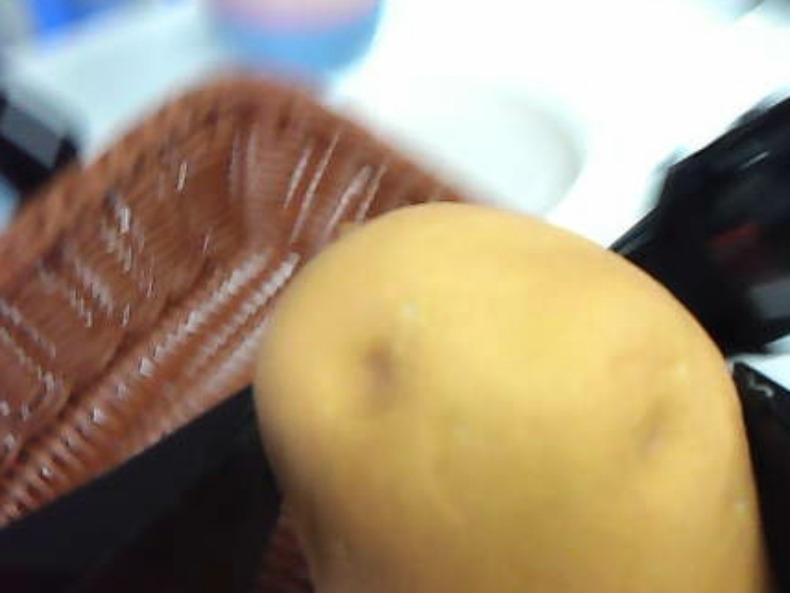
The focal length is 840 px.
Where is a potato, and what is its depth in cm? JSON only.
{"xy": [504, 431], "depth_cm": 8.4}
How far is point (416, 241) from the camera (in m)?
0.100
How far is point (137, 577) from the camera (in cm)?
8.5
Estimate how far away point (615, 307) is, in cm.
9.5
